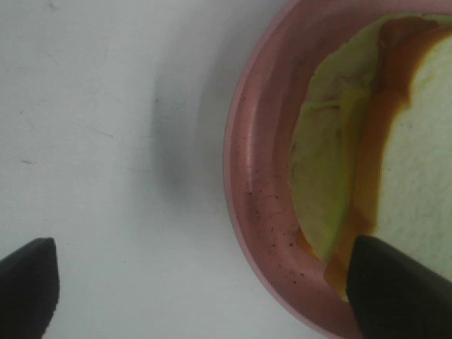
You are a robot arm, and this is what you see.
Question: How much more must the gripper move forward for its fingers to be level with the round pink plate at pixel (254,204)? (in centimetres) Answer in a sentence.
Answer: The fingertips would come level with the round pink plate at pixel (254,204) after a forward move of 9 centimetres.

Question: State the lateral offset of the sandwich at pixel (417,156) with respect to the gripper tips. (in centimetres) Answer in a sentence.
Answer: To line the gripper up with the sandwich at pixel (417,156), it needs to move 9 centimetres right.

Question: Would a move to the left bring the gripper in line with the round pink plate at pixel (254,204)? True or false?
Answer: False

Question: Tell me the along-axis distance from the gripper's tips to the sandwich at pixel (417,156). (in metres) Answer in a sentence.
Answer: In the gripper's forward direction, the gap from the tips to the sandwich at pixel (417,156) measures 0.06 metres.

